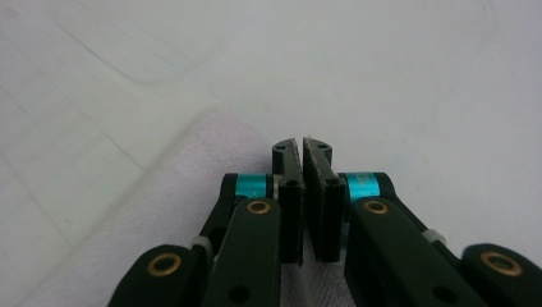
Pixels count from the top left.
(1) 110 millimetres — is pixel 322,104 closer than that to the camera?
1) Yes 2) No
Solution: 2)
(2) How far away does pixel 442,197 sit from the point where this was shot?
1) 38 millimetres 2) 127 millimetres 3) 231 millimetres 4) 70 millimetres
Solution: 2)
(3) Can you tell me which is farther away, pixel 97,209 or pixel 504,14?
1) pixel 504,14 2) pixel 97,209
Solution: 1)
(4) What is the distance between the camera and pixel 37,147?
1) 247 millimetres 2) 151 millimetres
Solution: 2)
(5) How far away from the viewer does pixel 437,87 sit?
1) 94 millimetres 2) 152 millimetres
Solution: 2)
